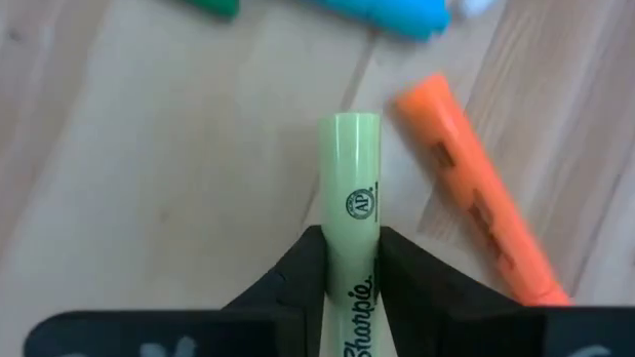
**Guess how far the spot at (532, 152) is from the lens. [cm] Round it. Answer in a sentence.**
The spot at (532, 152) is at a depth of 14 cm.

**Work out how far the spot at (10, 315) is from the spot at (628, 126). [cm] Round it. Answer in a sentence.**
The distance of the spot at (10, 315) from the spot at (628, 126) is about 26 cm.

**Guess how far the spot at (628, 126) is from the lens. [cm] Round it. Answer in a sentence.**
The camera sees the spot at (628, 126) at a depth of 14 cm.

